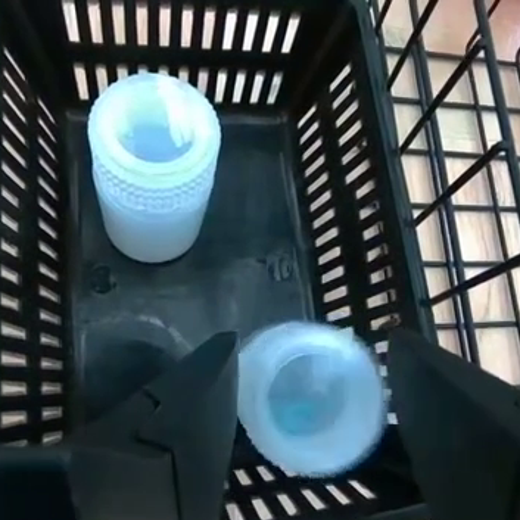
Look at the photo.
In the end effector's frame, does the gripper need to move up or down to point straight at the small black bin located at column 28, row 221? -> Up.
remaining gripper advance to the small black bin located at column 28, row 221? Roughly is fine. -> 3cm.
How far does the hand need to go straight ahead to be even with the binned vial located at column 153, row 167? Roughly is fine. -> 2cm.
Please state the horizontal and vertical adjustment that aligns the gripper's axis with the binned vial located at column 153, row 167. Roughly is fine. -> Left by 4cm; up by 4cm.
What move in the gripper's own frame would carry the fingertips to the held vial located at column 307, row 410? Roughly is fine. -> Left by 0cm; down by 1cm; back by 1cm.
